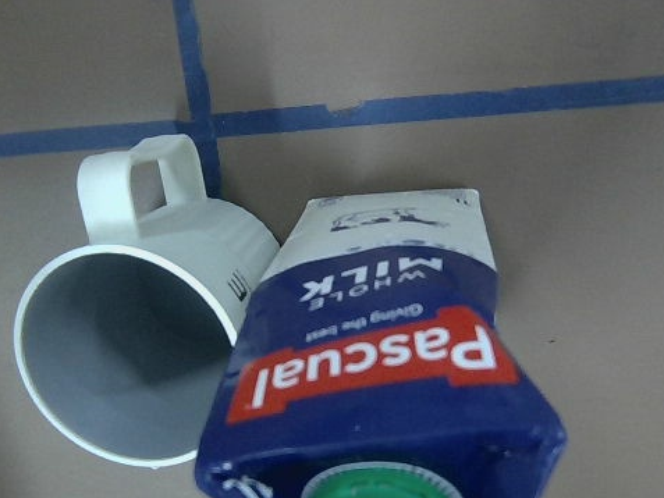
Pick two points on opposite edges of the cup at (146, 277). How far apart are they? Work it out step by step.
Physical size ~ 12.7 cm
Opposite edges: (80, 445), (197, 153)
Apparent size = sqrt((197 - 80)**2 + (445 - 153)**2) = 315 px
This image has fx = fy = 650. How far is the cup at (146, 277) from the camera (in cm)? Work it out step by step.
Depth = focal length * physical size / apparent size = 650 * 12.7 / 315 = 26.2 cm
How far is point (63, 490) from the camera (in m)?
0.372
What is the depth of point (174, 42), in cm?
26.9
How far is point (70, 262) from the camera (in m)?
0.216
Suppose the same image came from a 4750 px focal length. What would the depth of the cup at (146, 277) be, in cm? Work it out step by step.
Depth = focal length * physical size / apparent size = 4750 * 12.7 / 315 = 191.5 cm
